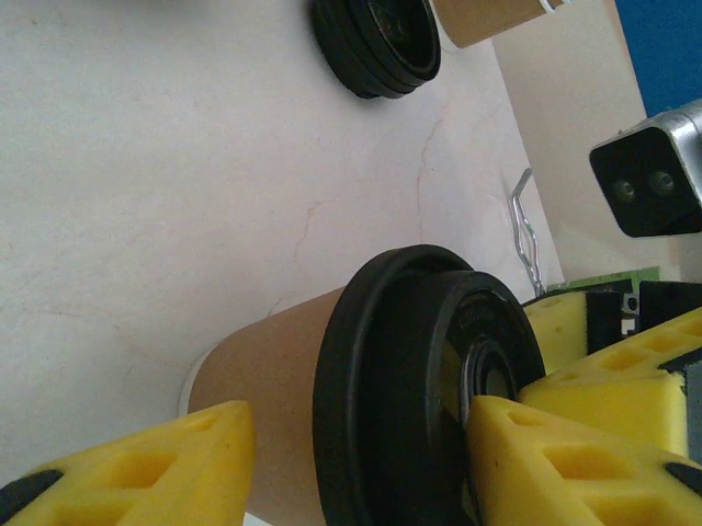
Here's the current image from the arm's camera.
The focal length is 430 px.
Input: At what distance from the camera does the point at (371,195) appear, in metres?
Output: approx. 0.262 metres
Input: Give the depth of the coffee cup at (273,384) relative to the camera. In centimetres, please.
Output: approx. 11.5 centimetres
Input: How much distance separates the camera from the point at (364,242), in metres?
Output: approx. 0.248 metres
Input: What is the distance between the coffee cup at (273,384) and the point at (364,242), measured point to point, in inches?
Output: approx. 5.6 inches
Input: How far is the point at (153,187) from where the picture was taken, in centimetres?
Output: approx. 15.9 centimetres
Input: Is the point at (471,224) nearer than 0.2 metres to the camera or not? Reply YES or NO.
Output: NO
